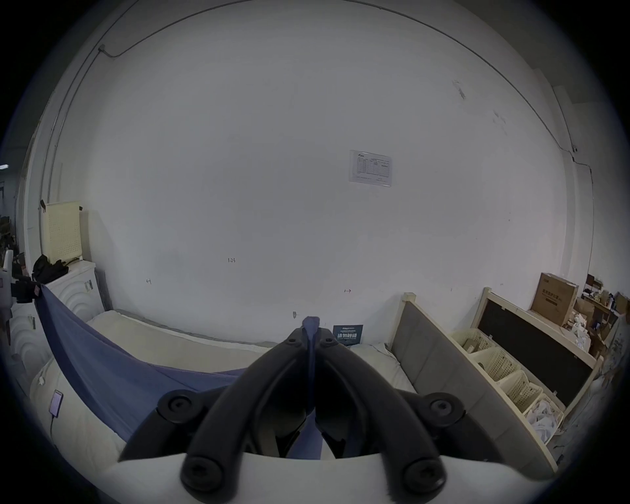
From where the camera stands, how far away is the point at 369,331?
3.342 ft

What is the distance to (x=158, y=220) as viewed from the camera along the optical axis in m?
0.816

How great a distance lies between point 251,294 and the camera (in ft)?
3.043

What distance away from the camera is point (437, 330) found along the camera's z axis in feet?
2.006

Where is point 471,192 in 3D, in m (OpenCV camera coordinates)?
(1.020, -0.393, 0.888)

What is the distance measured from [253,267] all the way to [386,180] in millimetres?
804

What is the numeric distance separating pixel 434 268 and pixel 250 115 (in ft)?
4.373

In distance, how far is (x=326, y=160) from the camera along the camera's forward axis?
82.1cm

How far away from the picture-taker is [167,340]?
0.750 m

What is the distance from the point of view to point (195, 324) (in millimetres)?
940

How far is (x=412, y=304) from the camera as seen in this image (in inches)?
33.13

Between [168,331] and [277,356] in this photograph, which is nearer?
[277,356]

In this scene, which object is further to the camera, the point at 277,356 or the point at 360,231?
the point at 360,231

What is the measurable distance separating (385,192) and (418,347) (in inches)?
30.07

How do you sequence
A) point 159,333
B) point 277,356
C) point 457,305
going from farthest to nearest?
point 457,305 > point 159,333 > point 277,356

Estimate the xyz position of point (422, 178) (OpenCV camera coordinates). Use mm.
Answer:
(588, -406, 860)

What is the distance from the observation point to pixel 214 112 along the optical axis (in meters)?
0.720

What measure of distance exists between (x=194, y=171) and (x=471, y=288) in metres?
1.913

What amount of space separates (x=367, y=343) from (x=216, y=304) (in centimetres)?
91.9

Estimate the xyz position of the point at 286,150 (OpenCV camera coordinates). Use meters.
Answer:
(-0.136, -0.487, 0.801)

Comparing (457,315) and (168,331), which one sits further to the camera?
(457,315)

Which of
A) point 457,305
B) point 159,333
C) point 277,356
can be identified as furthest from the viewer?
point 457,305

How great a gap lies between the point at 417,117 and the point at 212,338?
1754 millimetres
